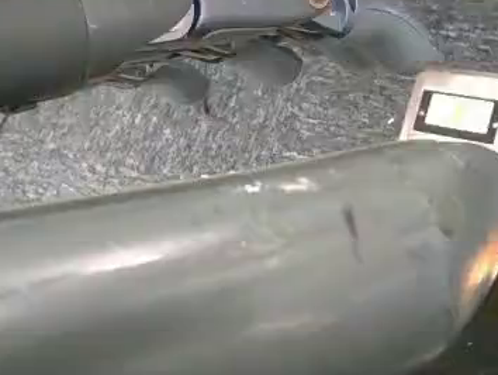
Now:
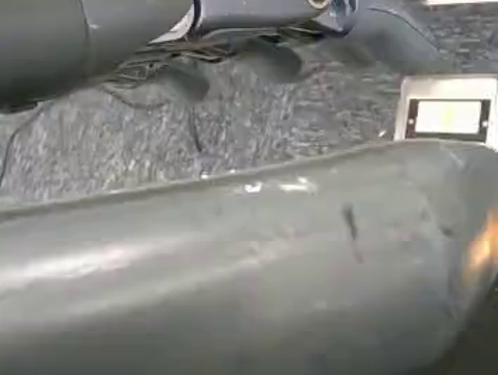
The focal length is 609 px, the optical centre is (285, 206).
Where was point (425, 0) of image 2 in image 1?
out of view
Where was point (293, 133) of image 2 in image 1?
[302, 108]
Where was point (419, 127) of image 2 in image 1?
[429, 120]
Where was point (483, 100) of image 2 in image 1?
[496, 101]
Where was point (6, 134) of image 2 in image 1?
hidden
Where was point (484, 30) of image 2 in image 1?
out of view
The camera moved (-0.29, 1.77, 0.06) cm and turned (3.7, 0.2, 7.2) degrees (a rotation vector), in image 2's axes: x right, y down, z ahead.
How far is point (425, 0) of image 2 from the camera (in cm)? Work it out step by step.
Match in image 1: out of view, so can't triangulate
Estimated depth ≈ 73.7 cm
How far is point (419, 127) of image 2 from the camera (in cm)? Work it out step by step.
Match in image 1: (429, 120)
Lens distortion: small
Corrected for the turn = (429, 120) rotated by (-3.7, -0.2, -7.2) degrees = (416, 143)
Parallax in y = 143 − 127 = 16 px
Pixels from centre = 143 − 206 = -63 px
Depth = (focal length × move down − pixels from centre × move ahead) / parallax = (609 × 1.77 − (-63) × 0.06) / 16 = (1077.93 − (-3.78)) / 16 = 1081.71 / 16 = 67.6 cm
